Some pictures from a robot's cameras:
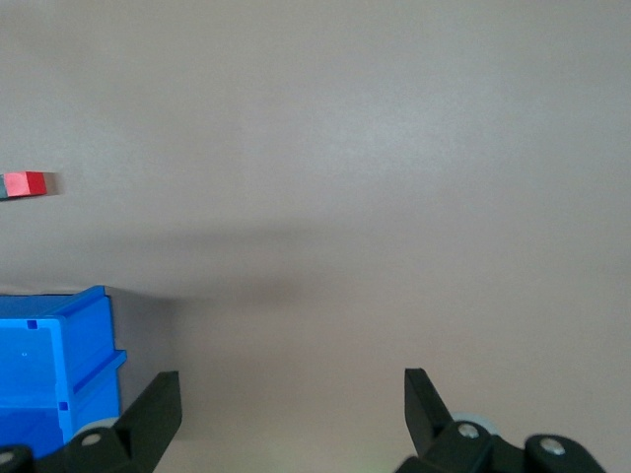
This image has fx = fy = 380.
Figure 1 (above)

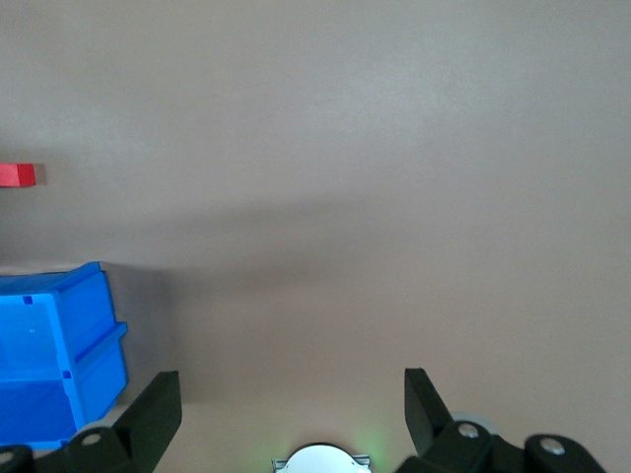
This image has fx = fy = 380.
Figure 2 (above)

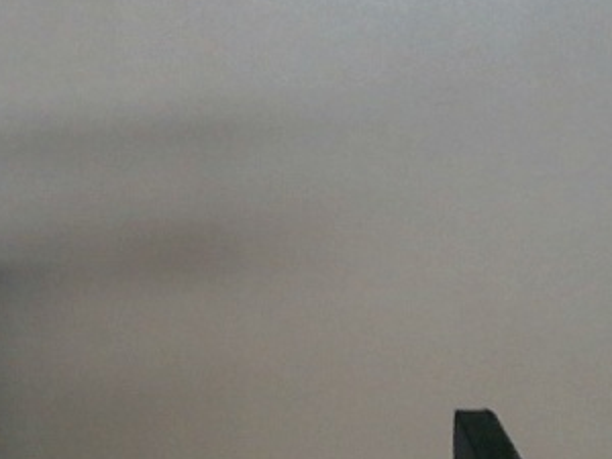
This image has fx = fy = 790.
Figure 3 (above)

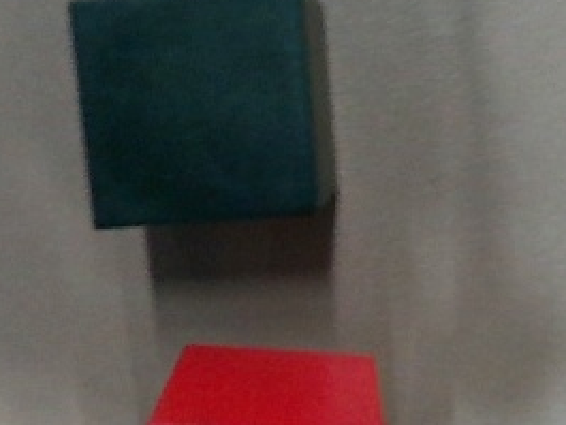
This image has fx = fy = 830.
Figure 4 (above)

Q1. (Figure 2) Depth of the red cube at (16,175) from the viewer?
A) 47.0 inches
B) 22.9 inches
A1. B

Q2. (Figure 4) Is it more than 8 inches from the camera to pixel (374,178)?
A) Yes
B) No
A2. B

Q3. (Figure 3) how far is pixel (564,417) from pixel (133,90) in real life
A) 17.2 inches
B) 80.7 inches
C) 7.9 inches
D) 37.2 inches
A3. A

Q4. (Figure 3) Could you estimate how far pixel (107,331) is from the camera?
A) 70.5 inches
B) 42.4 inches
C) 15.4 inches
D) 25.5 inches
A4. D

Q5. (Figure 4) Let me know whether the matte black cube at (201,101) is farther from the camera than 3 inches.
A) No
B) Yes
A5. B

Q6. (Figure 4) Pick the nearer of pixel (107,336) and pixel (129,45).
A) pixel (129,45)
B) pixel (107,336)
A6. A

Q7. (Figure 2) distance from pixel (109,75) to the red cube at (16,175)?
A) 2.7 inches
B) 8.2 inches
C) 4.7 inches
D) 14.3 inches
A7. B

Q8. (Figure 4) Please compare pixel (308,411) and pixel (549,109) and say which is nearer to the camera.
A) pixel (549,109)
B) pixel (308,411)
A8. B

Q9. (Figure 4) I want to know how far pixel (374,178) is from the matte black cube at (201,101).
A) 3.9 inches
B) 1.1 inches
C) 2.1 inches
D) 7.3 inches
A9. C

